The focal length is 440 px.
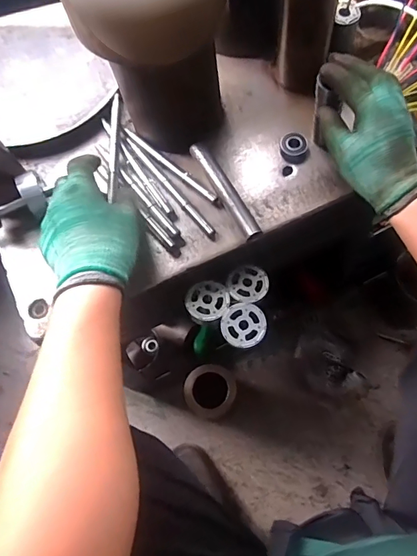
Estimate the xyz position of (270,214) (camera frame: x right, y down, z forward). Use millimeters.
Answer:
(75, -75, 509)

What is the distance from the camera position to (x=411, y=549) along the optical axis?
339 mm

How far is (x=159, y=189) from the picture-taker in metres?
0.523

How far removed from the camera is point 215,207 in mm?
513

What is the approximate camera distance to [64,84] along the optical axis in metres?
0.580

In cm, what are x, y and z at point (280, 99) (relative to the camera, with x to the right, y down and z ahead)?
(9.7, -23.5, 57.1)

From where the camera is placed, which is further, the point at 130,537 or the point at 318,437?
the point at 318,437

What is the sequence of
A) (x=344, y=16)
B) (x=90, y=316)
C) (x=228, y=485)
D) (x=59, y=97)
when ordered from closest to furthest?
(x=90, y=316) < (x=344, y=16) < (x=59, y=97) < (x=228, y=485)

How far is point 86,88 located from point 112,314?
0.323 meters

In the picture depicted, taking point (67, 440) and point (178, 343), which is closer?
point (67, 440)

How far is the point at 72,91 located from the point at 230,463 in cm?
66.6

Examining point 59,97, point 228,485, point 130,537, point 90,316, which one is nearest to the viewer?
point 130,537

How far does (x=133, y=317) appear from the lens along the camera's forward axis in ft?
2.889

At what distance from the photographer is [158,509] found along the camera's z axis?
1.377 ft

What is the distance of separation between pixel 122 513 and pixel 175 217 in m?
0.305

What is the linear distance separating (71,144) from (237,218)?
0.233 m

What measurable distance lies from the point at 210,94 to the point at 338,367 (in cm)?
54.9

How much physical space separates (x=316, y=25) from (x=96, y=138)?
0.292 metres

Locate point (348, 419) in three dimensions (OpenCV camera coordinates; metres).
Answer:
(0.272, 0.272, 0.810)

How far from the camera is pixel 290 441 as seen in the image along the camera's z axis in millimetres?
829

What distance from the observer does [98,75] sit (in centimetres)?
57.7

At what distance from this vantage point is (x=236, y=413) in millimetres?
852

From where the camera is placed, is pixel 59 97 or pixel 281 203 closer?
pixel 281 203
